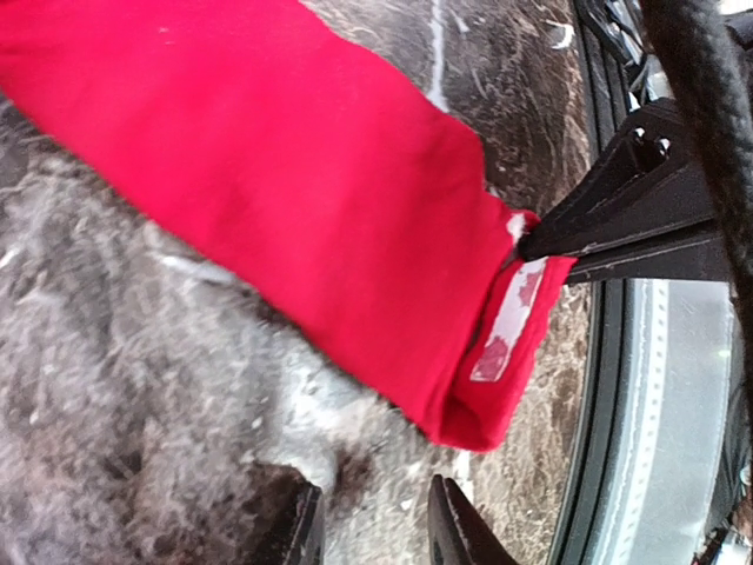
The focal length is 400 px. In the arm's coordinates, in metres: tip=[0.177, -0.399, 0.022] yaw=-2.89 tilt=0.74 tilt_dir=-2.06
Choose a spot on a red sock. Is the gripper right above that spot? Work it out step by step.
Red sock: at (273, 144)
Where the gripper would land: (348, 478)
Gap right in the picture ~ -0.023 m
Gap up in the picture ~ 0.086 m
Picture right, in the arm's axes = (cos(yaw), sin(yaw)) = (cos(-2.89), sin(-2.89)) = (-0.969, -0.249)
Picture up, in the arm's axes = (-sin(yaw), cos(yaw)) = (0.249, -0.969)
Move = gap right * picture right + gap up * picture up = -0.023 * (-0.969, -0.249) + 0.086 * (0.249, -0.969) = (0.044, -0.078) m
Goal = tip + move = (0.177, -0.399) + (0.044, -0.078) = (0.221, -0.477) m
Length of the move = sqrt(0.044**2 + (-0.078)**2) = 0.090 m
Lined up (within 0.02 m)? 0.090 >= 0.02, so no
